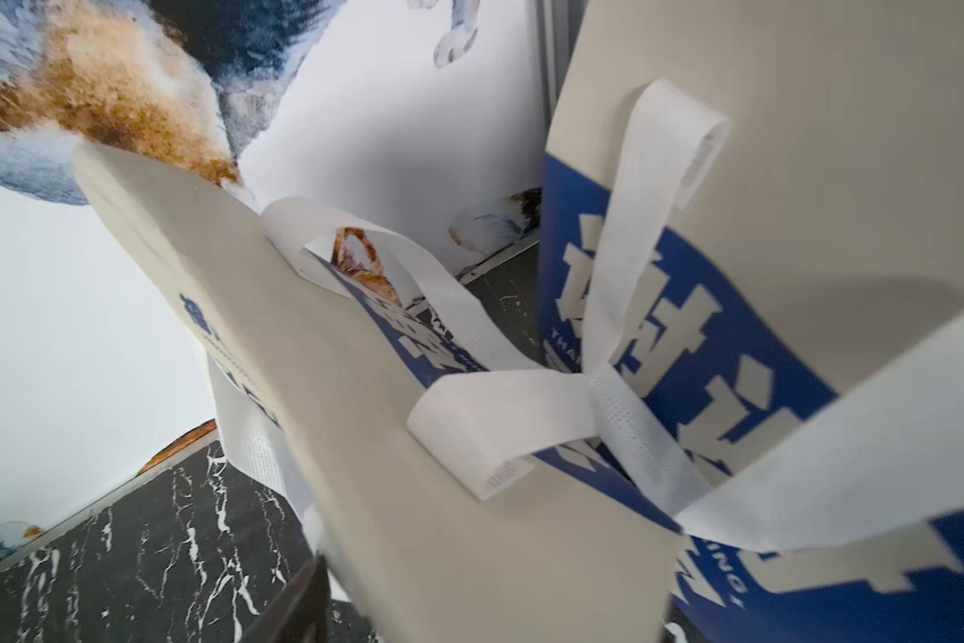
The gap from the gripper tips to the bag near x=822, y=273 is around 115 millimeters.
